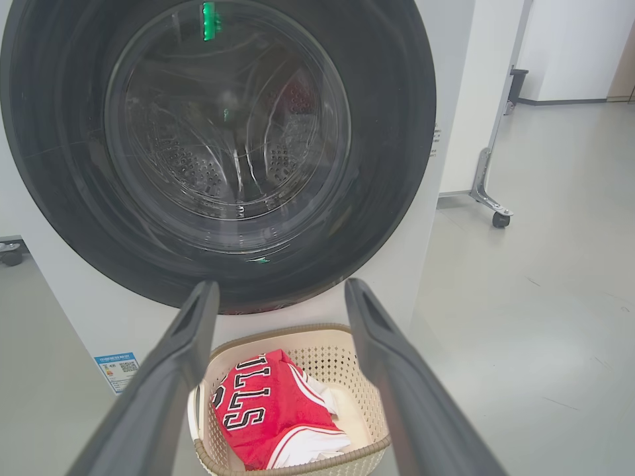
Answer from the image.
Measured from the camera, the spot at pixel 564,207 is 130 cm away.
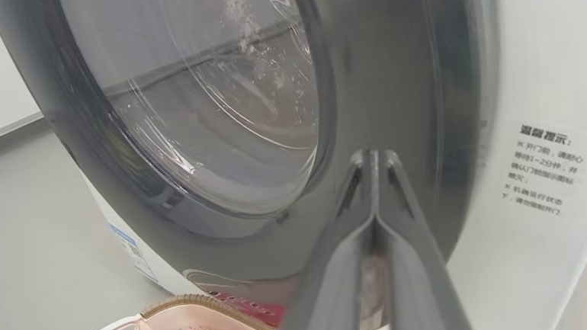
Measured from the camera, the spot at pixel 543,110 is 14 cm away.
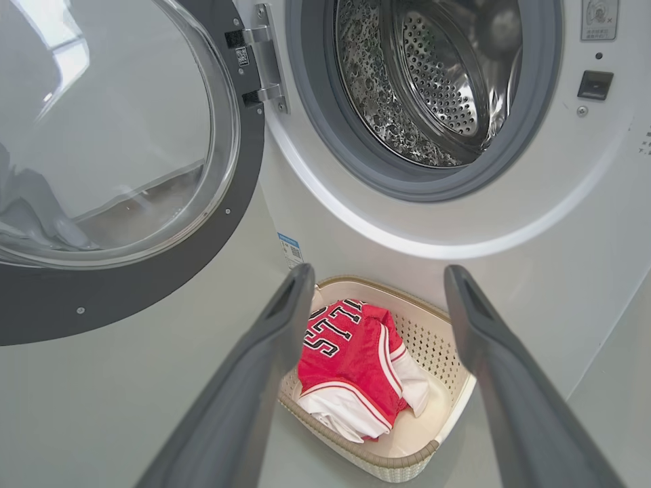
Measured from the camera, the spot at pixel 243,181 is 49 cm away.
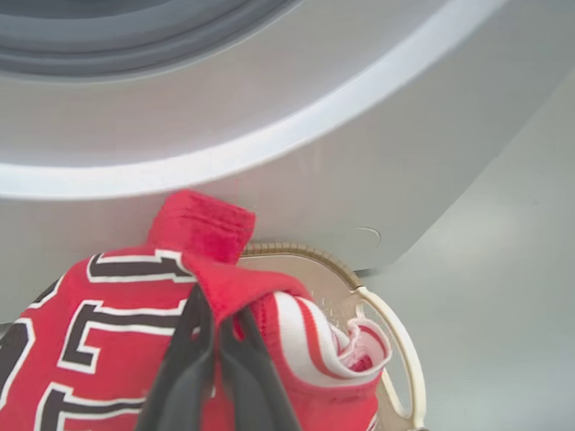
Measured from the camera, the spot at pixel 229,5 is 17 cm away.
